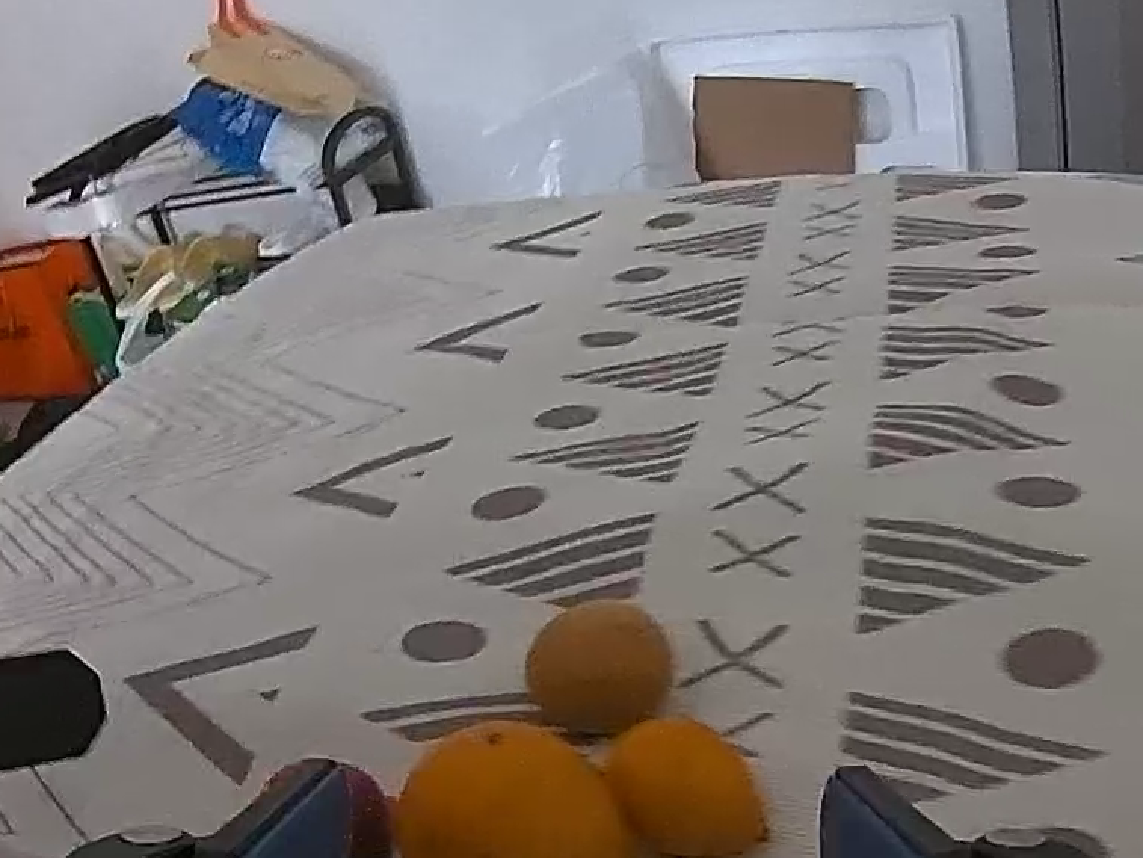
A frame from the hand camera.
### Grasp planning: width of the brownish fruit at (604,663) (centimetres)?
3 cm.

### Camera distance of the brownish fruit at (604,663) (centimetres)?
21 cm.

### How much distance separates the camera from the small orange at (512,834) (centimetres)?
16 cm.

